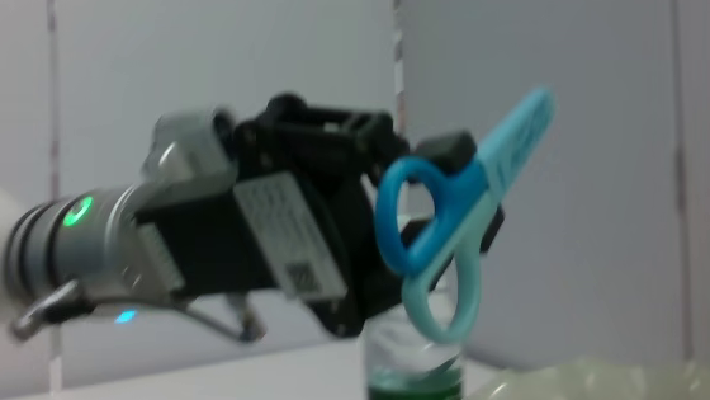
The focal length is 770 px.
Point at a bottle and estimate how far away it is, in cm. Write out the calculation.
Pixel: (413, 373)
Edge pixels: (365, 365), (462, 365)
Size in the image = 462 - 365 = 97 px
True size ≈ 5.6 cm
Distance = focal length · true size / size in the image = 770 · 5.6 / 97 = 44.5 cm
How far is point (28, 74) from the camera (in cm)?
77.7
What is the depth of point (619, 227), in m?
0.64
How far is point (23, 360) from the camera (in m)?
0.77
